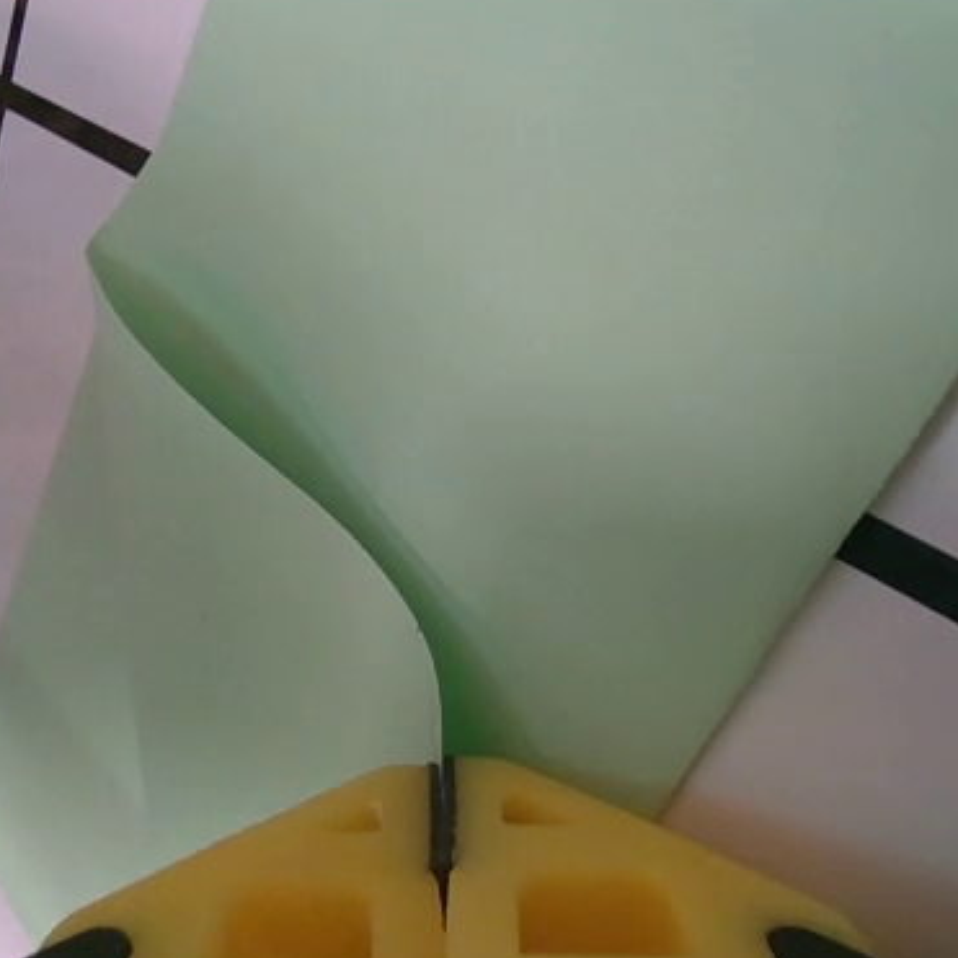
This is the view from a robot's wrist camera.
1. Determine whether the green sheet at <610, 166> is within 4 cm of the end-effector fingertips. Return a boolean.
False
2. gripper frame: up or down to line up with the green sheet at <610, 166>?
Up
